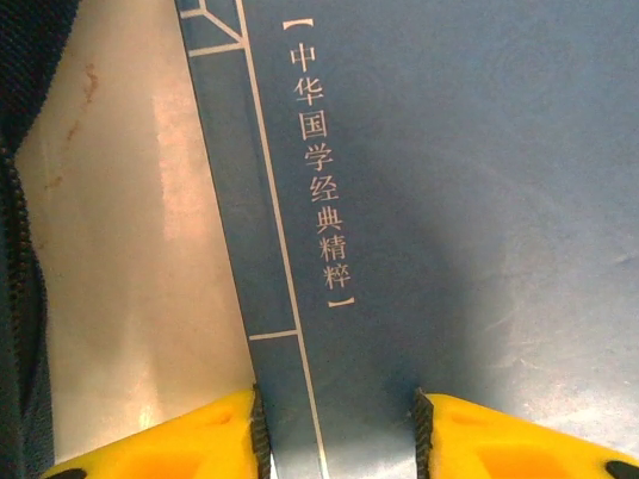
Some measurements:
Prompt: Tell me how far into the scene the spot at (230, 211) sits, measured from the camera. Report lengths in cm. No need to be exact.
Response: ~8 centimetres

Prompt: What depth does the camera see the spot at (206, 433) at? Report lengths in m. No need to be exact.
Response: ~0.07 metres

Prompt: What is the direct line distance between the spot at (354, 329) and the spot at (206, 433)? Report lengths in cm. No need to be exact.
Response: ~3 centimetres

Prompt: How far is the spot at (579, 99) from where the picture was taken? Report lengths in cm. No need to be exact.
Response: ~8 centimetres

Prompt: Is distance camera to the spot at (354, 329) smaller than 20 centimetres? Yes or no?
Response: Yes

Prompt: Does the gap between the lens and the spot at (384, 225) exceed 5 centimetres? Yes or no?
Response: Yes

